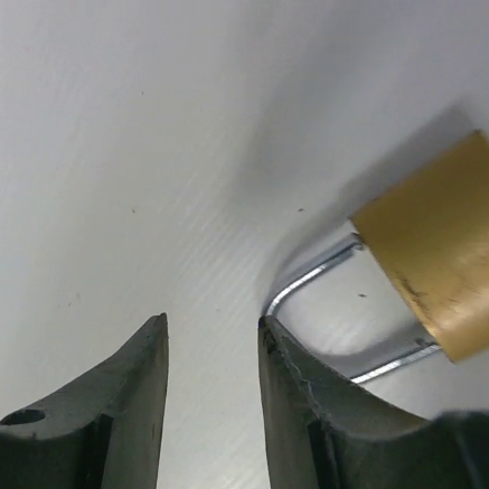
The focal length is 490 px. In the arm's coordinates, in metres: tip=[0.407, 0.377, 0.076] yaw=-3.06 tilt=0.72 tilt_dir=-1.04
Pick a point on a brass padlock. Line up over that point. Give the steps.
Brass padlock: pixel (481, 267)
Spot straight below the gripper: (266, 274)
Offset right in the picture ≈ 0.078 m
Offset up in the picture ≈ 0.015 m
Picture right, in the arm's axes = (cos(yaw), sin(yaw)) = (cos(-3.06), sin(-3.06)) = (-0.997, -0.082)
Picture up, in the arm's axes = (-sin(yaw), cos(yaw)) = (0.082, -0.997)
Move = offset right × picture right + offset up × picture up = 0.078 × (-0.997, -0.082) + 0.015 × (0.082, -0.997) = (-0.077, -0.021) m
Goal = tip + move = (0.407, 0.377) + (-0.077, -0.021) = (0.330, 0.356) m
Distance to move = √((-0.077)² + (-0.021)²) = 0.080 m
Already lined up (within 0.02 m)? 0.080 ≥ 0.02, so no
